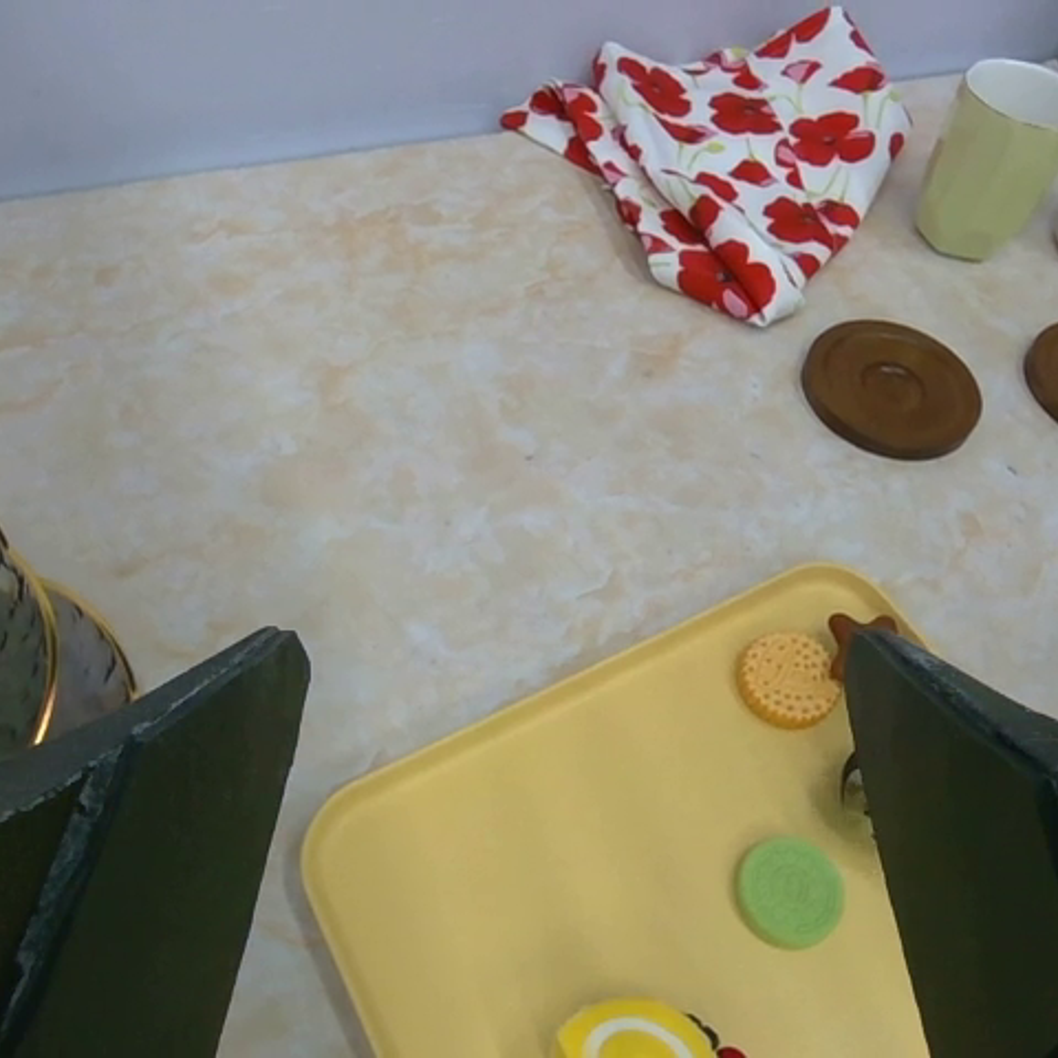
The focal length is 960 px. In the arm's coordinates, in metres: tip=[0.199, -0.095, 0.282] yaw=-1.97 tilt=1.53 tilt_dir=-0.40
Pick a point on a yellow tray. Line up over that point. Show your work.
Yellow tray: pixel (519, 865)
Where the gripper would land: (503, 1012)
Gap right in the image ≈ 0.005 m
Gap up in the image ≈ 0.056 m
Image right, in the arm's axes = (cos(yaw), sin(yaw)) = (cos(-1.97), sin(-1.97)) = (-0.389, -0.921)
Image up, in the arm's axes = (-sin(yaw), cos(yaw)) = (0.921, -0.389)
Move = gap right × image right + gap up × image up = 0.005 × (-0.389, -0.921) + 0.056 × (0.921, -0.389) = (0.050, -0.026) m
Target = tip + move = (0.199, -0.095) + (0.050, -0.026) = (0.249, -0.121) m
Length of the move = √(0.050² + (-0.026)²) = 0.056 m
Lined up before the move (within 0.02 m)? 0.056 ≥ 0.02, so no
